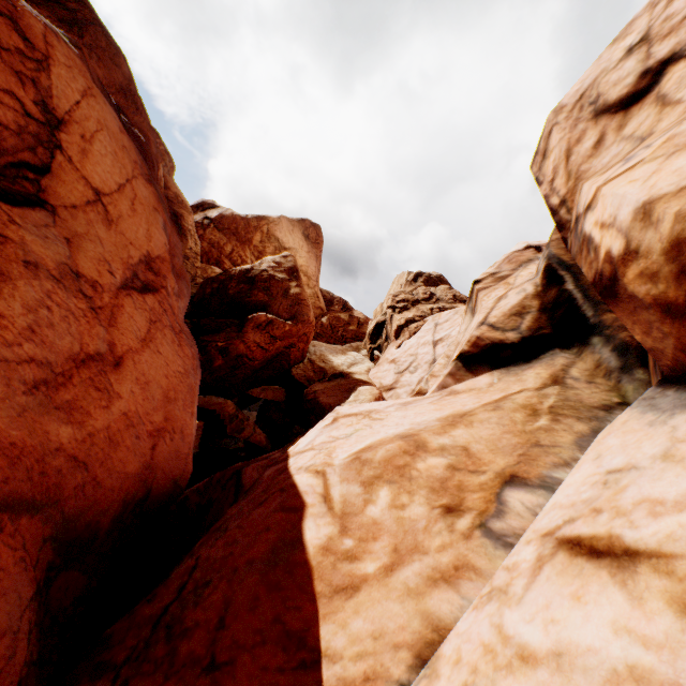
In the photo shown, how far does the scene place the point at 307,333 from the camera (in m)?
30.8

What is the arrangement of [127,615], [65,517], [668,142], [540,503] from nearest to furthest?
[668,142], [540,503], [127,615], [65,517]

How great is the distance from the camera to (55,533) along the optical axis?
5.91 metres

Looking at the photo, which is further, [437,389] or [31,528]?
[437,389]

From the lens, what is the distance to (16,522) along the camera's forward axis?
15.9 feet

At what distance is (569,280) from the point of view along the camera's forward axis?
8.09 m

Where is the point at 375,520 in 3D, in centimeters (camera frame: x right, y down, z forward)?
(50, 269, 521)

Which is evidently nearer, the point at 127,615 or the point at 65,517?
the point at 127,615

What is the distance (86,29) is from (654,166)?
33276 mm

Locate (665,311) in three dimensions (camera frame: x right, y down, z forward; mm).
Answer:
(3512, -345, 3740)

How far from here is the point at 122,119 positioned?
1286 cm

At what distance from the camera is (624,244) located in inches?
164

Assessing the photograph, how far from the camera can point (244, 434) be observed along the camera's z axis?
2781 cm

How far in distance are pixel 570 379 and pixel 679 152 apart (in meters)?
4.16

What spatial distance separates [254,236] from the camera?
137 ft

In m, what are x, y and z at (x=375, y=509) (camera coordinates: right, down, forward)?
(0.51, 2.60, 5.34)

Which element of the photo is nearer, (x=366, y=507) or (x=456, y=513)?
(x=456, y=513)

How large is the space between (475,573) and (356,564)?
1553 mm

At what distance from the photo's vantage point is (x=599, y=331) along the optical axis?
6.99 metres

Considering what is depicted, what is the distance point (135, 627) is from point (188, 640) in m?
1.37

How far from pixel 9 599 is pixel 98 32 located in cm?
3321

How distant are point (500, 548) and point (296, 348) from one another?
27.5 metres

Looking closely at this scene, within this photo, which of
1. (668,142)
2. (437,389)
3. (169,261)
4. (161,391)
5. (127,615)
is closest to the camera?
(668,142)
